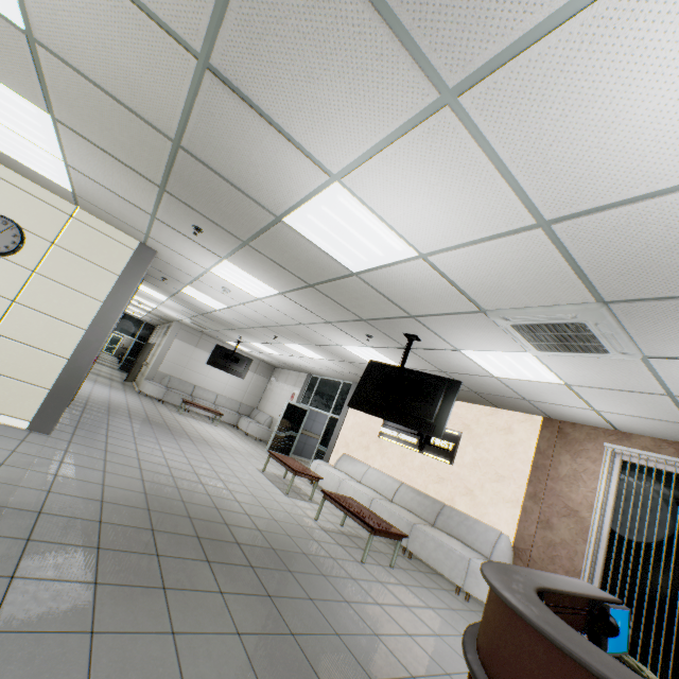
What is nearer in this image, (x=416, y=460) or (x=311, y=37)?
(x=311, y=37)

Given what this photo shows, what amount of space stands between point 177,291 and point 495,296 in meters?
7.76

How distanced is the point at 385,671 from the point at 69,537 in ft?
9.53

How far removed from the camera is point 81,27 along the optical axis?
6.73ft

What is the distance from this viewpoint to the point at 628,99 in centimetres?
136

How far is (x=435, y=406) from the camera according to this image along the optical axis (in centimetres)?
455

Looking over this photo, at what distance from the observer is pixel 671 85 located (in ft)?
4.17

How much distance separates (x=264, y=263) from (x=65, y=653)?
384 cm

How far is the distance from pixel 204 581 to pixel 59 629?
3.98 feet

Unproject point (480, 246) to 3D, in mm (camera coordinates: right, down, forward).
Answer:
(1051, -694, 2537)

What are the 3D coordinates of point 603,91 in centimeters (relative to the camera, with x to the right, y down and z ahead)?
(106, -100, 137)

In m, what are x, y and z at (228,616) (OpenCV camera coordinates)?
(-0.89, 2.22, 2.72)

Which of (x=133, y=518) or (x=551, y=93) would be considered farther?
(x=133, y=518)

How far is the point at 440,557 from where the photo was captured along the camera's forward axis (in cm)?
576

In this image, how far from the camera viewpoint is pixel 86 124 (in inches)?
119

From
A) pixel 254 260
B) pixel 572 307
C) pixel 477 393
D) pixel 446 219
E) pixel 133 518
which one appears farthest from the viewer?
pixel 477 393

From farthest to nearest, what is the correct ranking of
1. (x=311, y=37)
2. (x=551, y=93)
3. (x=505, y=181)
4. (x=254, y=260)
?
(x=254, y=260) → (x=505, y=181) → (x=311, y=37) → (x=551, y=93)

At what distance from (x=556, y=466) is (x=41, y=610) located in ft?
22.2

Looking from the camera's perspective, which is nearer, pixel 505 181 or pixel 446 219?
pixel 505 181

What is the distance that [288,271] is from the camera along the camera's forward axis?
4457mm

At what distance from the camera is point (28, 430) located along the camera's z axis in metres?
4.95

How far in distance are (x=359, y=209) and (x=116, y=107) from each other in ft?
6.72

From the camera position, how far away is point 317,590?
3.73 meters
